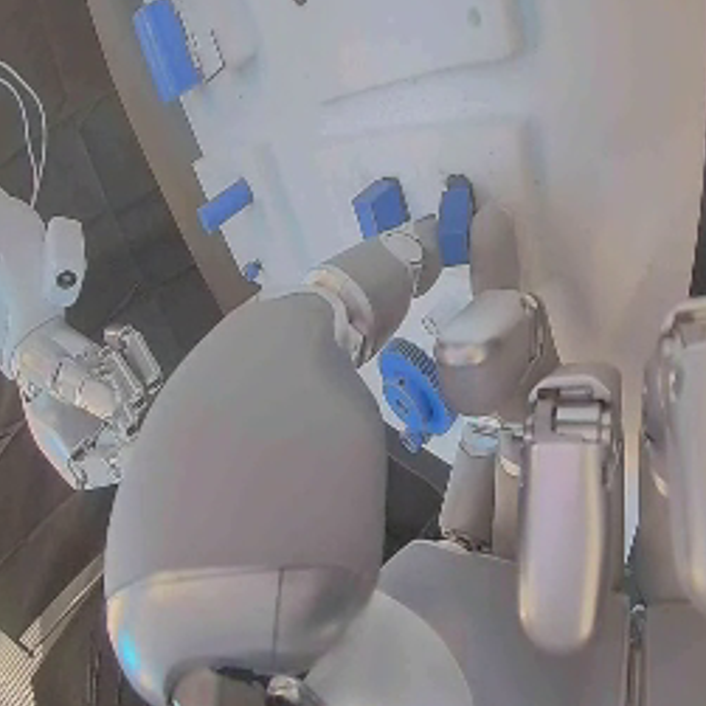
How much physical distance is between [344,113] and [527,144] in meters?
0.090

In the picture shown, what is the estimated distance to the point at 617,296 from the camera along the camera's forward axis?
10.1cm

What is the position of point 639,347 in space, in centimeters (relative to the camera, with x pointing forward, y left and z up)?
(10.3, -9.3, 0.1)

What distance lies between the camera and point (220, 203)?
257 millimetres

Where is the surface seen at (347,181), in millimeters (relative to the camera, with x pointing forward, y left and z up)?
(182, 4, 67)

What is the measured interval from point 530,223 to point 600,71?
0.154 feet

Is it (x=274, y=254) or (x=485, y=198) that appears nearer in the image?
(x=485, y=198)

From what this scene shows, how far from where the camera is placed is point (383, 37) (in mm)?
115

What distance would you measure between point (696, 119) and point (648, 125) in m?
0.013

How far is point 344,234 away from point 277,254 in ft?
0.342

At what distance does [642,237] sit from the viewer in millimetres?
85

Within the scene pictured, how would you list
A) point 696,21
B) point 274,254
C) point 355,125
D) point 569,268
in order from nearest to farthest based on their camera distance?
point 696,21 → point 569,268 → point 355,125 → point 274,254

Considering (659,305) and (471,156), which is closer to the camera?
(659,305)

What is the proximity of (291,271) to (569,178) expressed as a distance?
0.226 m

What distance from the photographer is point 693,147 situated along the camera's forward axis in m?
0.063

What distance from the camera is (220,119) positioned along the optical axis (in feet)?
0.895

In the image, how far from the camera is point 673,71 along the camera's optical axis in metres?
0.058

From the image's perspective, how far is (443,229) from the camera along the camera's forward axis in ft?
0.389

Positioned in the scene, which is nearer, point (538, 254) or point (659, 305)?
point (659, 305)

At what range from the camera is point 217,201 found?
0.257m

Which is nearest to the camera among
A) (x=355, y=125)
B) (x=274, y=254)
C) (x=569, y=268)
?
(x=569, y=268)

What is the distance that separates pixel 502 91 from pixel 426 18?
3.0 cm

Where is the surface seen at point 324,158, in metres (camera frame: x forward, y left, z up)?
(0.189, 0.016, 0.079)
